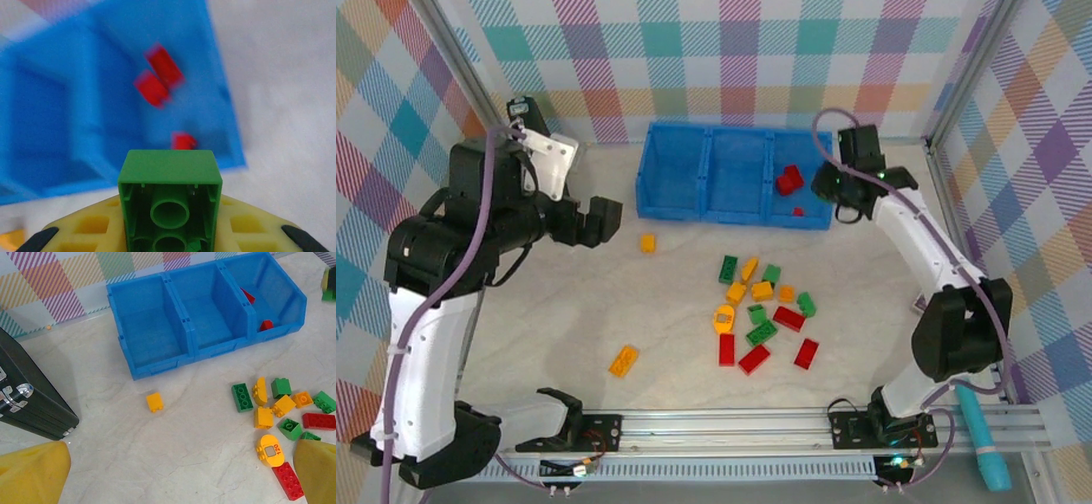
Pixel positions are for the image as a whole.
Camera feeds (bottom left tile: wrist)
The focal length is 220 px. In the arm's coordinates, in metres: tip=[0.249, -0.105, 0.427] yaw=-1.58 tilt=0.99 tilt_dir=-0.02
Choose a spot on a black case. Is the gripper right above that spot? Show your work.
Black case: at (34, 395)
Spot straight below the gripper: (177, 489)
Gap right in the picture: about -0.217 m
Gap up in the picture: about 0.118 m
Picture right, in the arm's axes = (cos(yaw), sin(yaw)) = (cos(-1.58), sin(-1.58)) = (-0.009, -1.000)
Picture up, in the arm's axes = (-sin(yaw), cos(yaw)) = (1.000, -0.009)
Move = gap right * picture right + gap up * picture up = -0.217 * (-0.009, -1.000) + 0.118 * (1.000, -0.009) = (0.120, 0.216) m
Target = tip + move = (0.249, -0.105) + (0.120, 0.216) = (0.369, 0.111) m
Distance to move = sqrt(0.120^2 + 0.216^2) = 0.247 m
Lined up (within 0.02 m)? 0.247 >= 0.02, so no
